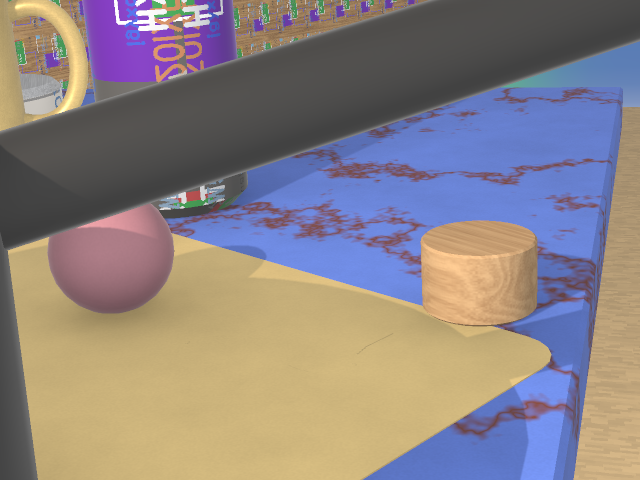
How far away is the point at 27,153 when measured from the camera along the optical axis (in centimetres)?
19.0

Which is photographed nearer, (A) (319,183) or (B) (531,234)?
(B) (531,234)

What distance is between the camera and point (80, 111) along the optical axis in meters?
0.20

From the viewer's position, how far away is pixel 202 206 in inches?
18.24

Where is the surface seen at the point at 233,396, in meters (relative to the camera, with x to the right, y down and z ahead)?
(-0.025, 0.045, 0.296)

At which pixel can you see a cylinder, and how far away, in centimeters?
(479, 272), 32.6 centimeters

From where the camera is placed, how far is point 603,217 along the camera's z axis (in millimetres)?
441

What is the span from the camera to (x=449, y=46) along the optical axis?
0.21 m

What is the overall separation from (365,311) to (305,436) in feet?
0.28

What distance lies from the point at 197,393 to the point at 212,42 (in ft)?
0.65

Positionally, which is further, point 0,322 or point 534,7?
point 534,7

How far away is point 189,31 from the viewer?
0.44 metres

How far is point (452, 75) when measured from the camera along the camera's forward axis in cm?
21.0

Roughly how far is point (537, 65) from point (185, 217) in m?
0.27

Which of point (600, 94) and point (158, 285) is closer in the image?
point (158, 285)

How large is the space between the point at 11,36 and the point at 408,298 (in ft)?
0.97

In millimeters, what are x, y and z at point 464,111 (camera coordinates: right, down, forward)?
(91, -81, 653)

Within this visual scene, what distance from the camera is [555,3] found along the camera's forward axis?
0.698ft
